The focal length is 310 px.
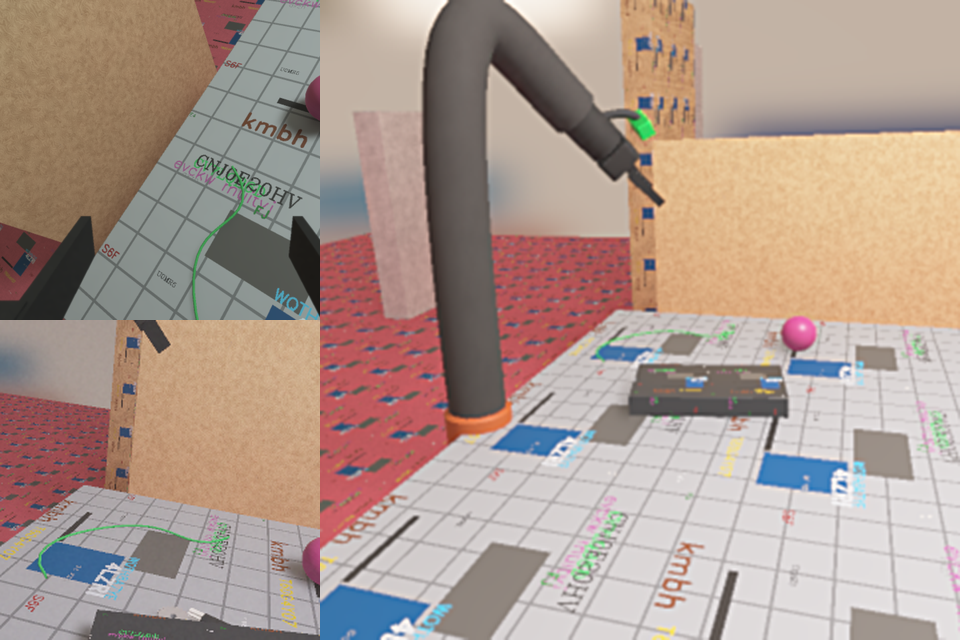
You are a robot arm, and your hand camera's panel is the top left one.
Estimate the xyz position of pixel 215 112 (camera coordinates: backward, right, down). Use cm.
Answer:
(-44.5, 8.2, -7.0)

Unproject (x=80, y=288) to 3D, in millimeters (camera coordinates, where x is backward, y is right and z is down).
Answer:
(-404, -101, 164)

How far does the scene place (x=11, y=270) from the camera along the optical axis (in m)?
1.228

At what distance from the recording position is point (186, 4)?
866mm

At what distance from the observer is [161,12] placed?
80.3cm

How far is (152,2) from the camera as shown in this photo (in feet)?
2.520

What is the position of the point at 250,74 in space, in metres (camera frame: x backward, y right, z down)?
(-0.452, 0.136, -0.128)

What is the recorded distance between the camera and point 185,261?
367mm

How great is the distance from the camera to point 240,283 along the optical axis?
332 millimetres

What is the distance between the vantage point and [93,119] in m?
0.770

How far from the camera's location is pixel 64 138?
2.386 ft

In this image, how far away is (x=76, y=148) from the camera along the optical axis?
76.5 centimetres

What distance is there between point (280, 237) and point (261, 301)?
0.071 metres
